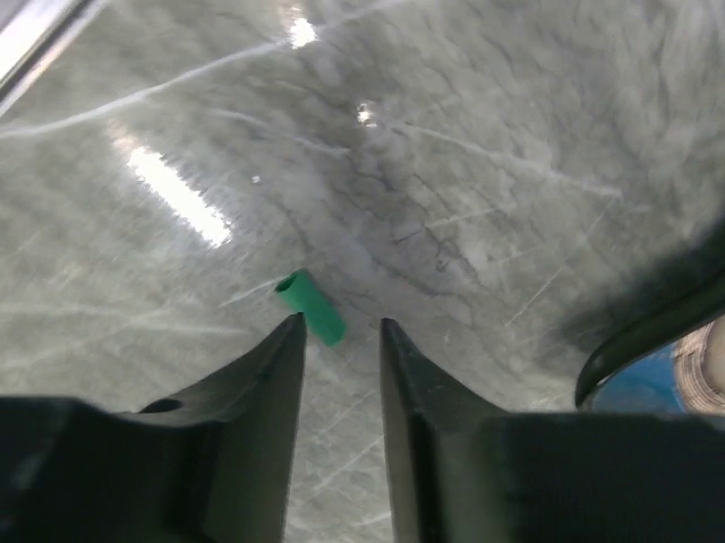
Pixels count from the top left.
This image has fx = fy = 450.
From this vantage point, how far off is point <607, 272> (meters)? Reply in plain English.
The estimated depth of point <607, 272> from the camera is 0.181 m.
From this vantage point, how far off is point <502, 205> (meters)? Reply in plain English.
The estimated depth of point <502, 205> from the camera is 0.166 m.
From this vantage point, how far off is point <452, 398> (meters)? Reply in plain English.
The estimated depth of point <452, 398> from the camera is 0.082 m.
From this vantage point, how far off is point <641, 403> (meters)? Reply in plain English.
The estimated depth of point <641, 403> from the camera is 0.164 m.
